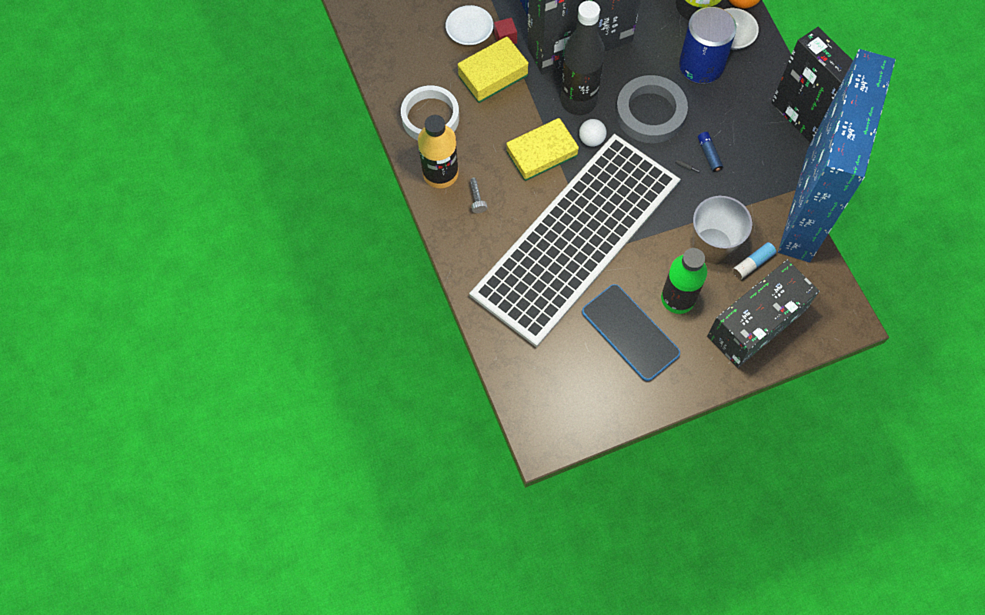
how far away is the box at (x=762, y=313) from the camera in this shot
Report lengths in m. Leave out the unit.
1.50
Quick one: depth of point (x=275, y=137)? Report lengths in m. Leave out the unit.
2.59
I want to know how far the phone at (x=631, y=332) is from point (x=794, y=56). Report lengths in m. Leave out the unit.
0.48
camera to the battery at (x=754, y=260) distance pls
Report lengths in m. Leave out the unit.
1.59
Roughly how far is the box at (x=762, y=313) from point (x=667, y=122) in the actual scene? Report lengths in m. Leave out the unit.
0.37
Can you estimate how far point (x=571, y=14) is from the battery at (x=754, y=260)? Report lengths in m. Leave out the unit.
0.47
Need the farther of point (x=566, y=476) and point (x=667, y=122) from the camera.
point (x=566, y=476)
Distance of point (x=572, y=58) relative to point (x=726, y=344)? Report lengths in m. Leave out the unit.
0.48
